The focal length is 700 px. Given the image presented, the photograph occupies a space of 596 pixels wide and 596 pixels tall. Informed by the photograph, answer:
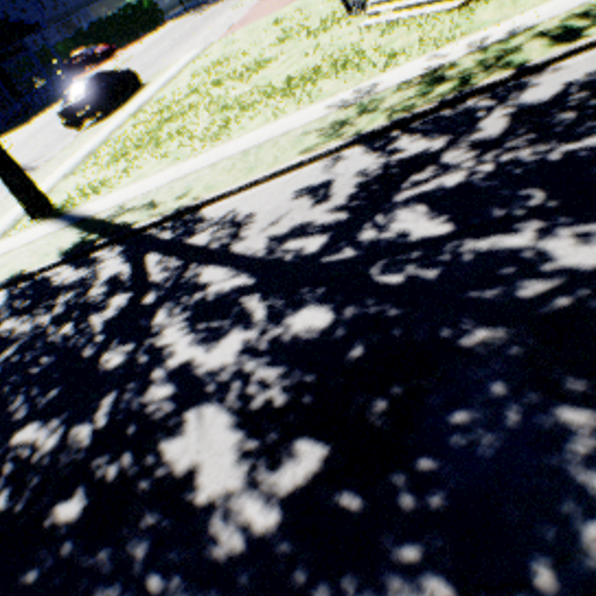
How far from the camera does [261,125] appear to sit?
16.2m

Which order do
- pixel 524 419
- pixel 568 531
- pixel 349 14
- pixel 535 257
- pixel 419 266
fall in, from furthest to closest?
pixel 349 14, pixel 419 266, pixel 535 257, pixel 524 419, pixel 568 531

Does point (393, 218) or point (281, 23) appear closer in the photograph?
point (393, 218)

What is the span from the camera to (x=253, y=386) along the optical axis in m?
7.56

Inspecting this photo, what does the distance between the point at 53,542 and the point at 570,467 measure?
16.5 ft

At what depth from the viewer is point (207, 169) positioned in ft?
50.5

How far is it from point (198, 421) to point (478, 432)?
10.8 ft

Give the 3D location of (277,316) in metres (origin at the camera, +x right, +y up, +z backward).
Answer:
(-0.20, -0.21, -8.55)

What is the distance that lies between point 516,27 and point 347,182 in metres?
5.11

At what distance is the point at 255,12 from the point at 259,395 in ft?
114

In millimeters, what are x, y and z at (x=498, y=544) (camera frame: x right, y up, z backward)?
(1312, -1588, -4466)

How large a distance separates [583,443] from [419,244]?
387 cm

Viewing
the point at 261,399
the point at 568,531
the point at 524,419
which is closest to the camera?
the point at 568,531

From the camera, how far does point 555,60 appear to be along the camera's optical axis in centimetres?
1060

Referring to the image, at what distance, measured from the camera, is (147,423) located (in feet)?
26.5

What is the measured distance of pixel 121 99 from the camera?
3291 centimetres

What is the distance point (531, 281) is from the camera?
646 cm

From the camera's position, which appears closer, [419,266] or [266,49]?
[419,266]

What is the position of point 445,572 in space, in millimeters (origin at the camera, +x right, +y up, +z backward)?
(977, -1772, -4524)

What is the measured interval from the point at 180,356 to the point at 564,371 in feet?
16.7

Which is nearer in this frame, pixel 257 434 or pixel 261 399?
pixel 257 434

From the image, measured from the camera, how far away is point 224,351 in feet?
28.0

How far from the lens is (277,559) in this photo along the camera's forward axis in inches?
214
